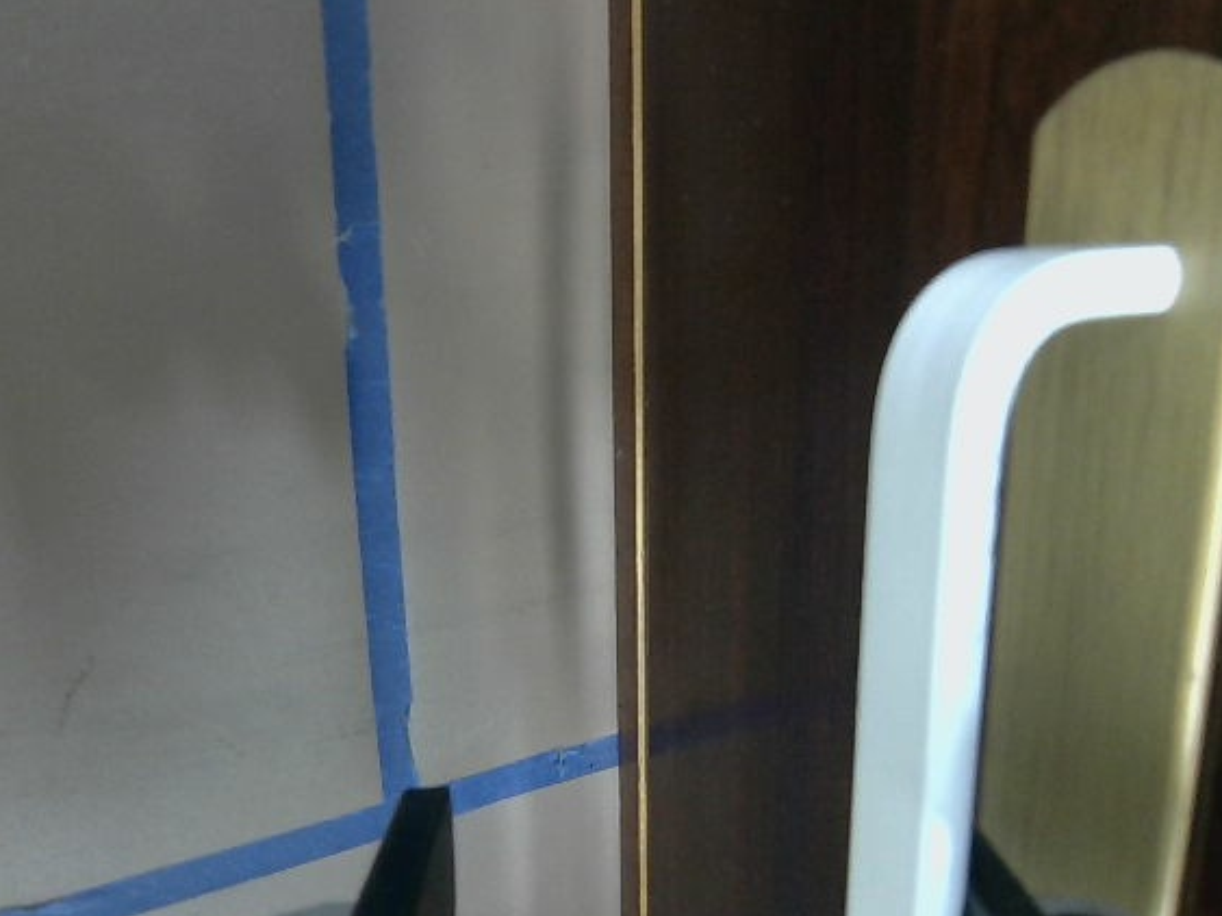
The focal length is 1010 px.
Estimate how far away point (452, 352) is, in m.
0.24
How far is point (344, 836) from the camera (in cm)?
25.6
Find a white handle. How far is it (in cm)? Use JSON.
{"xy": [966, 339], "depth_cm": 11.0}
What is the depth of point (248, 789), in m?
0.24
